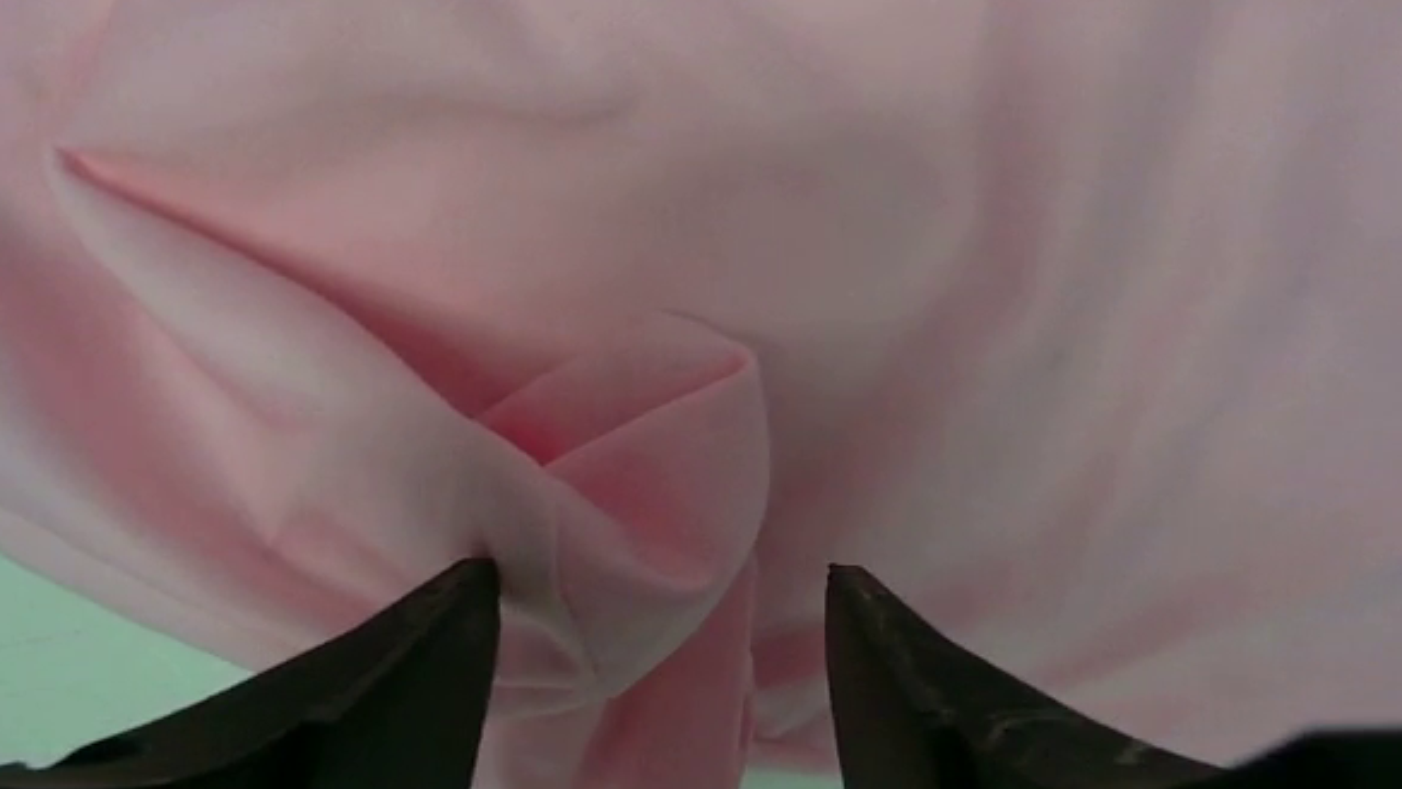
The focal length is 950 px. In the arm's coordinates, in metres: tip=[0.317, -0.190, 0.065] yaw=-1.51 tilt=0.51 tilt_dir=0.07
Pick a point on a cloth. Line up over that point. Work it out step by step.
Cloth: at (664, 251)
Spot straight below the gripper: (662, 537)
Gap right in the picture ≈ 0.000 m
Gap up in the picture ≈ 0.044 m
Picture right, in the arm's axes = (cos(yaw), sin(yaw)) = (cos(-1.51), sin(-1.51)) = (0.061, -0.998)
Picture up, in the arm's axes = (-sin(yaw), cos(yaw)) = (0.998, 0.061)
Move = gap right · picture right + gap up · picture up = 0.000 · (0.061, -0.998) + 0.044 · (0.998, 0.061) = (0.044, 0.003) m
Goal = tip + move = (0.317, -0.190) + (0.044, 0.003) = (0.361, -0.187) m
Length of the move = √(0.044² + 0.003²) = 0.044 m
Lined up before moving (within 0.02 m)? 0.044 ≥ 0.02, so no
